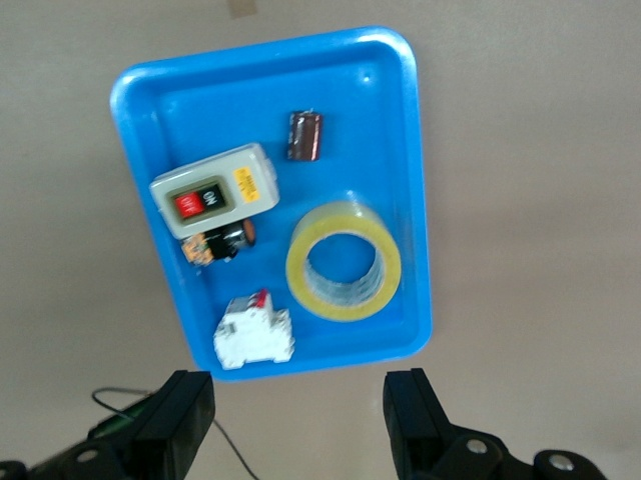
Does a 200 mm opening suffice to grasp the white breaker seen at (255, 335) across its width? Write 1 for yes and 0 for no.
1

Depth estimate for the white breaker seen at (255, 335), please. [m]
About 0.408 m

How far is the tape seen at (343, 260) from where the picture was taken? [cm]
About 41.8 cm

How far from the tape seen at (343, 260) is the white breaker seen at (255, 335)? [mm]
About 121 mm

